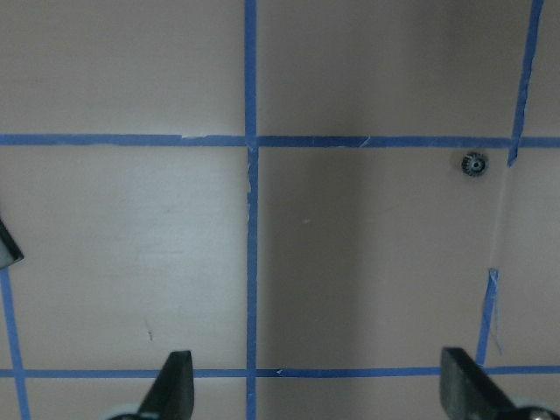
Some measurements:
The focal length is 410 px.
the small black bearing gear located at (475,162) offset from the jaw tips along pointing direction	22.7 centimetres
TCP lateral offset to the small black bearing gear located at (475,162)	right by 16.5 centimetres
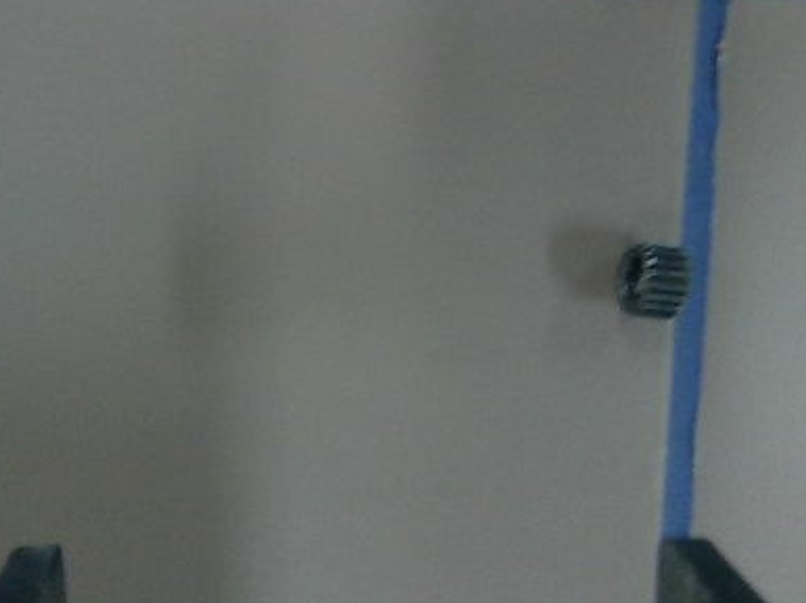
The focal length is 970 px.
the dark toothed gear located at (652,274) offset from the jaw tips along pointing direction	12.9 centimetres
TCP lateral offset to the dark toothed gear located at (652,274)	right by 9.6 centimetres
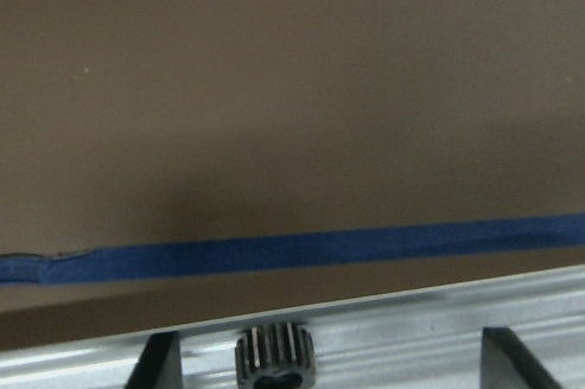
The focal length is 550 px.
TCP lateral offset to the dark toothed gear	left by 1.5 centimetres
